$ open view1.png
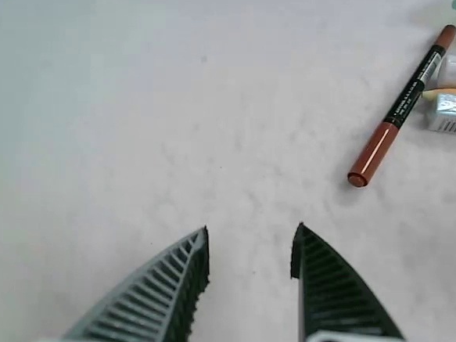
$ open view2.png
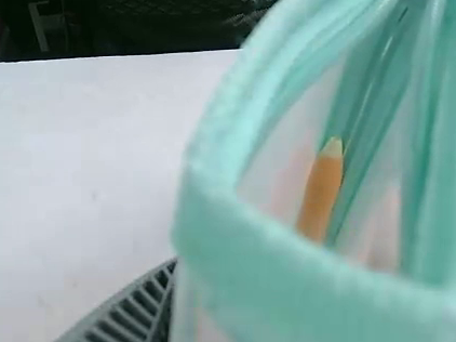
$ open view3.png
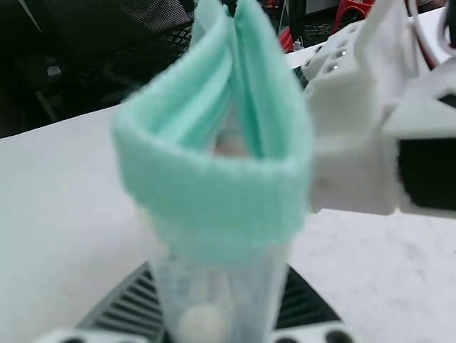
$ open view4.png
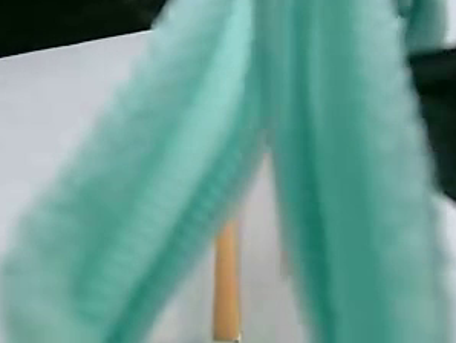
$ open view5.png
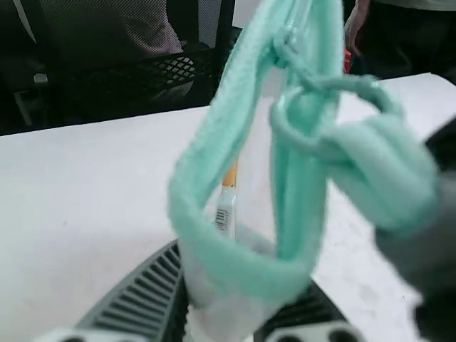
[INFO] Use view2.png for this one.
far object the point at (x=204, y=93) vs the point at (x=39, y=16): The point at (x=39, y=16).
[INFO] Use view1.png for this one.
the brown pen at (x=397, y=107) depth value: 8 in.
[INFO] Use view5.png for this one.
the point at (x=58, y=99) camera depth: 25 in.
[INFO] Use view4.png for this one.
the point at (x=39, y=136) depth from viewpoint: 17 in.
